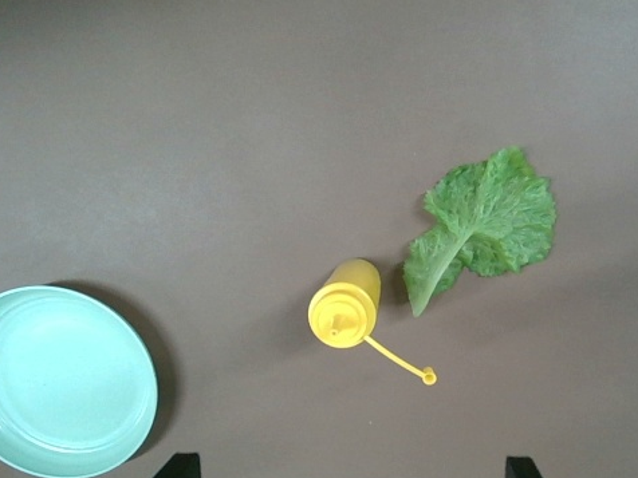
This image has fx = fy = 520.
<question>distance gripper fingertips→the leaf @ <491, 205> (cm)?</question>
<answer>Approximately 34.5 cm.</answer>
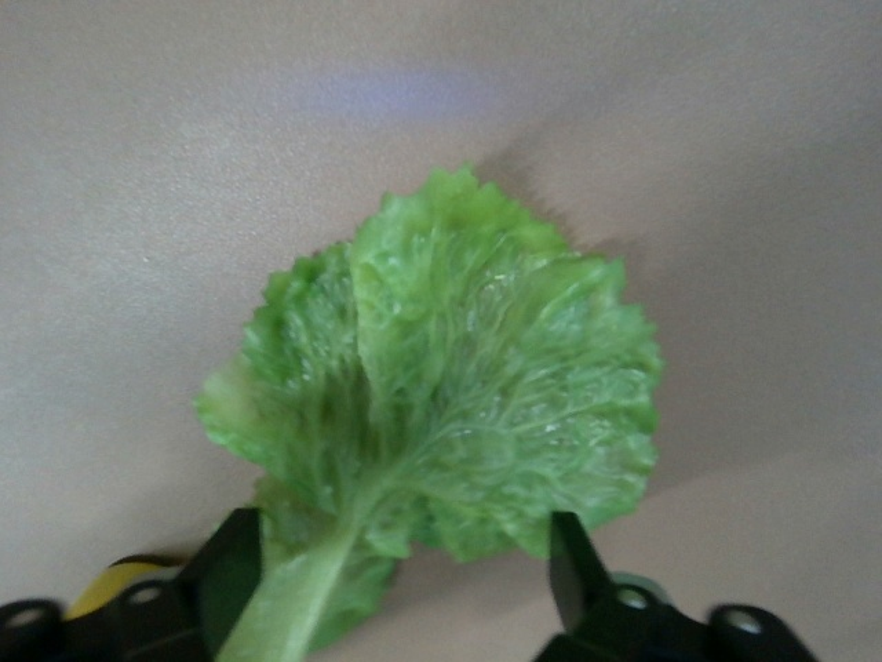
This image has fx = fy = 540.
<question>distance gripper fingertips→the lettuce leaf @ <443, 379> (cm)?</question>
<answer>Approximately 5.8 cm.</answer>
